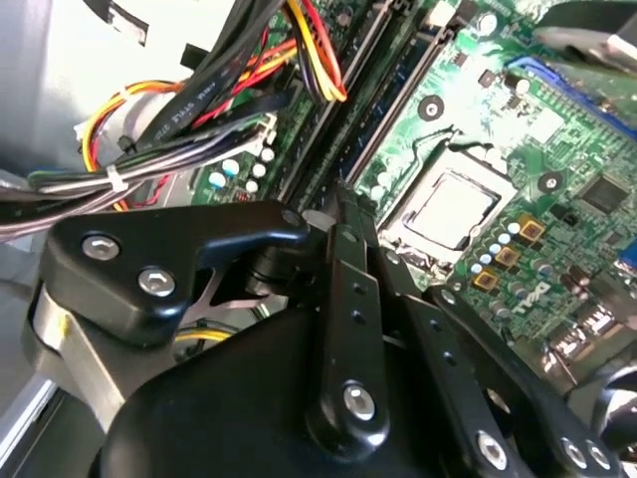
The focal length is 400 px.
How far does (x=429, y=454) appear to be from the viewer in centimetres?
6.7

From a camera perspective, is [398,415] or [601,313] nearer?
[398,415]

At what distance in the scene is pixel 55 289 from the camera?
0.224ft

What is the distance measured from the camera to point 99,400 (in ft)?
0.214

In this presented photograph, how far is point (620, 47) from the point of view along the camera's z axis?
0.105 metres

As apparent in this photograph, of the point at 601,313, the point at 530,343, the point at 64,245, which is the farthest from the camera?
the point at 530,343

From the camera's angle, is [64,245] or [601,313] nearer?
[64,245]

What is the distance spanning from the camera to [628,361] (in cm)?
18.6

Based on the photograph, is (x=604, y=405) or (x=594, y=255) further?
(x=594, y=255)

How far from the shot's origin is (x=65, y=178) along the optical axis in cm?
12.0

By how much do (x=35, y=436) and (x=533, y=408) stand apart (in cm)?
21.7

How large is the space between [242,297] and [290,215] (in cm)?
2.7

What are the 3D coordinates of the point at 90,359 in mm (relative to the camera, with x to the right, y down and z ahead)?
(-38, 21, 65)

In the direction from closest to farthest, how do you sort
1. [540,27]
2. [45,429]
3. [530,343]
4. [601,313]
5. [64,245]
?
[64,245], [540,27], [45,429], [601,313], [530,343]

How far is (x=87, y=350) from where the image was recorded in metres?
0.066

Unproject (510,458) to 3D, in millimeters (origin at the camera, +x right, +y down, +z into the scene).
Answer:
(32, 37, 65)

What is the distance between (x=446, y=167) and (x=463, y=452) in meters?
0.147

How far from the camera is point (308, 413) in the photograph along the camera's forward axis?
0.206 feet

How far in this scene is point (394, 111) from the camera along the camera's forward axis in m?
0.168

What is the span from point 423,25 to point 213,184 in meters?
0.113

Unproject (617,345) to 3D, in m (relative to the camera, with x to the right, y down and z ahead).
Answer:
(0.157, 0.056, 0.203)

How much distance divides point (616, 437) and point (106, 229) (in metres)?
0.227

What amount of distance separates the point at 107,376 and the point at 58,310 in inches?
0.69
